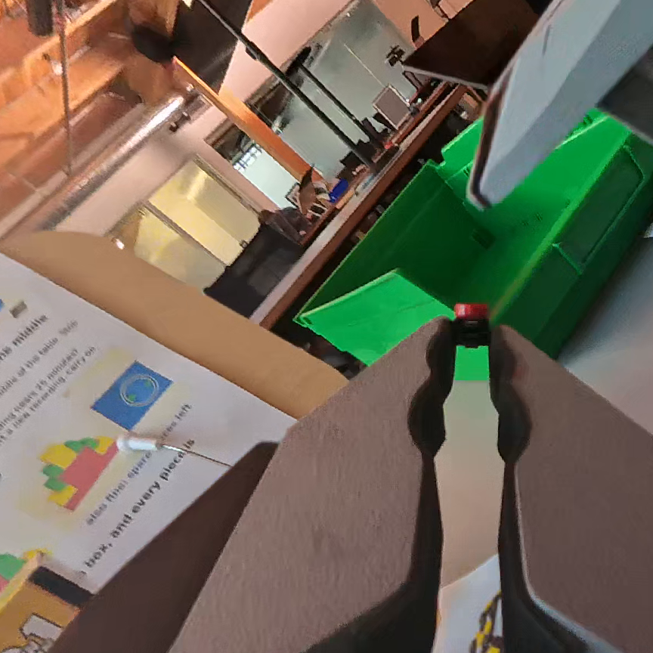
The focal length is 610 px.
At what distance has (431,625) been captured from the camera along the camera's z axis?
2.83 inches

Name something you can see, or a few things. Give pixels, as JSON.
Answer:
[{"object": "green plastic bin", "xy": [399, 311]}]

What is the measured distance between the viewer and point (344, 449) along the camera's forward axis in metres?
0.094

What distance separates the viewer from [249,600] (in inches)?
2.85

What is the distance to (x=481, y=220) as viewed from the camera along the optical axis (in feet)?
1.970

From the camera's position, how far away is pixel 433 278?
59.2 centimetres

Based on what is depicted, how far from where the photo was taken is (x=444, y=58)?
2.535ft
